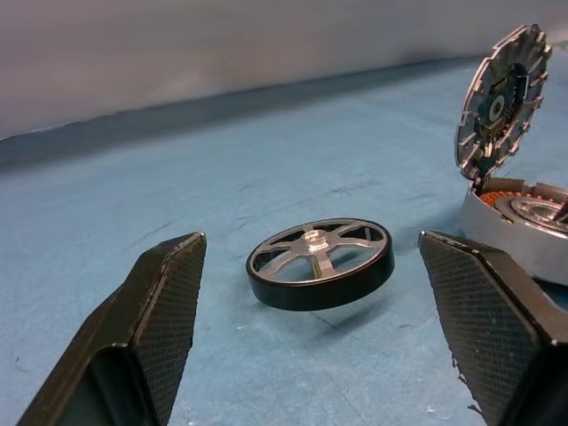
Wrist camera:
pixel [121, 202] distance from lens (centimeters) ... 32
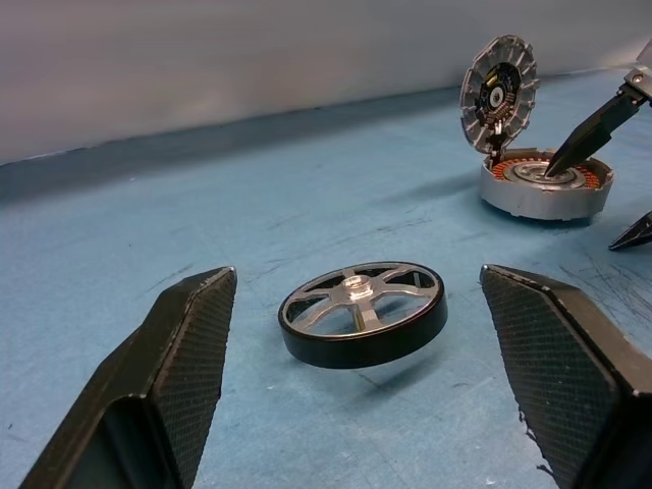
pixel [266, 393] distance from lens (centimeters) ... 19
